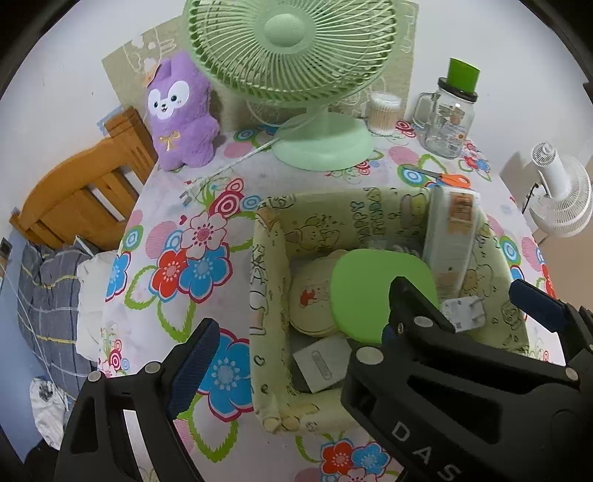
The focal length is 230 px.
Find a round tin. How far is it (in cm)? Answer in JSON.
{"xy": [313, 297], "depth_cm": 19.9}
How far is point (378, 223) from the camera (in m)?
0.190
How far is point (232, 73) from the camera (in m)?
0.167
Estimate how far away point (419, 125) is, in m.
0.330
